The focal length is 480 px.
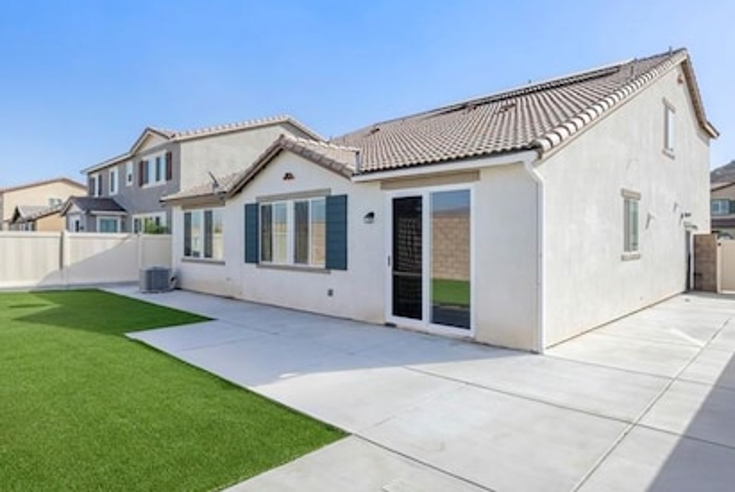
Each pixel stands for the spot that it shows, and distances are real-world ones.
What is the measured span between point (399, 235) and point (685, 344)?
520 centimetres

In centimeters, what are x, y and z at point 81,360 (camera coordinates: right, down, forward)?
(-425, 168, 700)

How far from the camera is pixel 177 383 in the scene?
19.4 feet

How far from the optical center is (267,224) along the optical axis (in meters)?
12.7

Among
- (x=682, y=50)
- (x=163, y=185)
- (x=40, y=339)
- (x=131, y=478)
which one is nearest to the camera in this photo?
(x=131, y=478)

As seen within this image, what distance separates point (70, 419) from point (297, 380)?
2528mm

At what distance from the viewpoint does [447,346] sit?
8.03 metres

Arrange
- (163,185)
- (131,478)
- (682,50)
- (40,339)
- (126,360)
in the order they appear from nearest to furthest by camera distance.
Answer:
(131,478) → (126,360) → (40,339) → (682,50) → (163,185)

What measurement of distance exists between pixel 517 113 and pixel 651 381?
685 centimetres

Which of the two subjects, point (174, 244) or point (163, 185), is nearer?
point (174, 244)

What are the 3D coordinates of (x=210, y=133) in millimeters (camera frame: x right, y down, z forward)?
(-7532, -5393, 22274)

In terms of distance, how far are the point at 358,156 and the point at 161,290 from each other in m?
9.16

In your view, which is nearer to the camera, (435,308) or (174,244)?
(435,308)

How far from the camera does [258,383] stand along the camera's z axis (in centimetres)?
601

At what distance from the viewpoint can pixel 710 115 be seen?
17.5 meters

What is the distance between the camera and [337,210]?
34.9 ft

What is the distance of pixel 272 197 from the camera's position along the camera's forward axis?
40.3 feet

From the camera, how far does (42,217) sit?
103 feet

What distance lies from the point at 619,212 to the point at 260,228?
28.5 ft

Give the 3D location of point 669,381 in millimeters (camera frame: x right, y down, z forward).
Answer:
(3741, 1675, 6110)

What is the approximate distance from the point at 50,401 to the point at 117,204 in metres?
25.0

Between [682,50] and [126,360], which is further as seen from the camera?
[682,50]

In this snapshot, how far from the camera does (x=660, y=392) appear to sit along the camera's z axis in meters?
5.71
